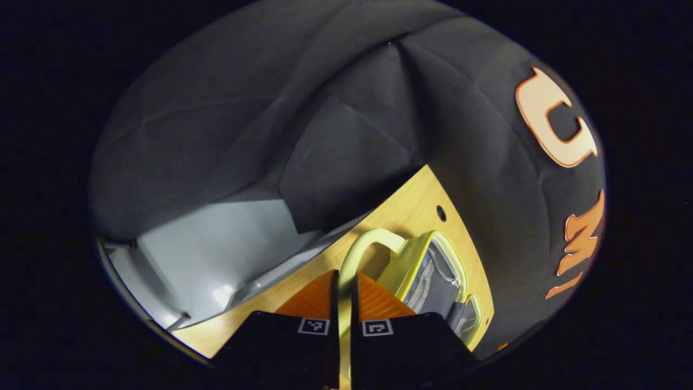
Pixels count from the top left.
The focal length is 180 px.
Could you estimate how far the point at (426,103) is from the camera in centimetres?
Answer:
43.8
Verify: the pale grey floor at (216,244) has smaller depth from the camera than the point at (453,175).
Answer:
No.
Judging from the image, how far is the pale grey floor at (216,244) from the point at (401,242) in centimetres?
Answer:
87.1
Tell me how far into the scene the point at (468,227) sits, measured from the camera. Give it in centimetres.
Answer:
56.6
